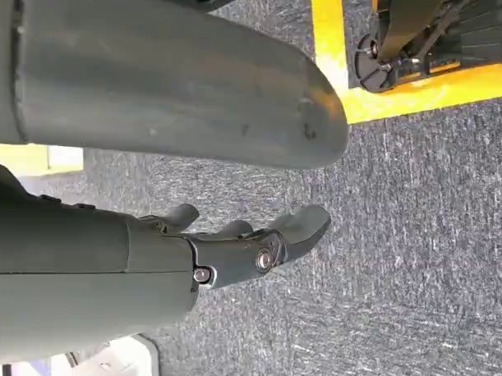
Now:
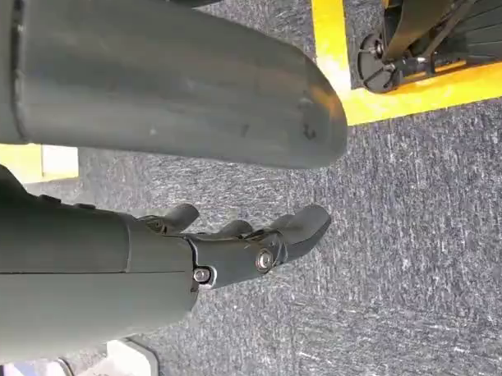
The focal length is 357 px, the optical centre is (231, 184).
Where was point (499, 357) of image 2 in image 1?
[486, 353]
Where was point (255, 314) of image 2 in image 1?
[253, 307]
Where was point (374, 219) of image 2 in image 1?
[368, 217]
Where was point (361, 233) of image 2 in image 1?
[355, 230]
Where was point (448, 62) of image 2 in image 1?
[442, 63]
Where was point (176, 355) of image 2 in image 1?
[175, 346]
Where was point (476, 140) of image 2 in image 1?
[469, 141]
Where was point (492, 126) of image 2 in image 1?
[484, 127]
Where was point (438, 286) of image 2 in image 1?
[429, 283]
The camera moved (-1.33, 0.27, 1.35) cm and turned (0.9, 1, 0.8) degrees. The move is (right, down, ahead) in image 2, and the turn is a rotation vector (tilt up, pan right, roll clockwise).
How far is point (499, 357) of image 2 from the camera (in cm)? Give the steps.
Match in image 1: (486, 353)
Lens distortion: small
Without the rotation = (486, 353) rotated by (-0.9, -1, -0.8) degrees = (481, 354)
Parallax in x = 481 - 499 = -18 px
Pixels from centre = 481 - 231 = 250 px
Depth = (focal length * move right - pixels from centre * move ahead) / parallax = (357 * (-1.33) - 250 * 1.35) / (-18) = (-474.81 - 337.5) / (-18) = -812.31 / (-18) = 45.1 cm
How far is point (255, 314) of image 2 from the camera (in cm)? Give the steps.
Match in image 1: (253, 307)
Lens distortion: small
Without the rotation = (253, 307) rotated by (-0.9, -1, -0.8) degrees = (249, 313)
Parallax in x = 249 - 255 = -6 px, too small to triangulate
Estimated depth ≈ 72.5 cm
